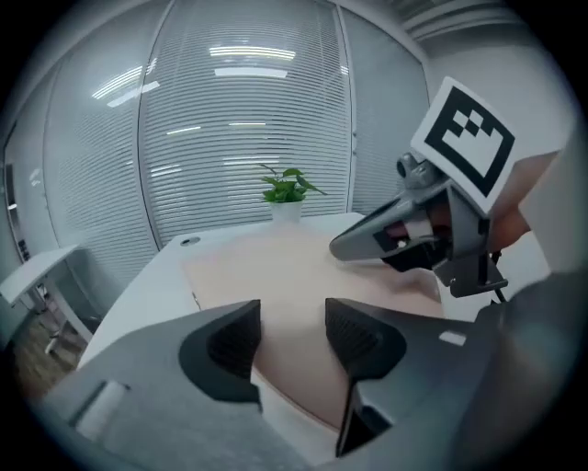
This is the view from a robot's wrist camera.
Question: For this image, determine the depth of pixel <349, 224>. (Unit: centimeters) Round it.
Answer: 50 cm

Question: Depth of pixel <339, 171> from the viewer? (Unit: centimeters) Round it.
Answer: 71 cm

Question: quick q: pixel <220, 143> under 35 cm from the cam?
Answer: no

Question: Looking at this photo, is pixel <219, 132> farther from the camera than pixel <360, 245>?
Answer: yes

Question: Relative to the camera, is pixel <226, 158> nearer than pixel <293, 213>?
Answer: no

Question: Length of the straight line joining pixel <349, 224> and pixel <339, 171>? (Unit: centimeters) Round it.
Answer: 38 cm

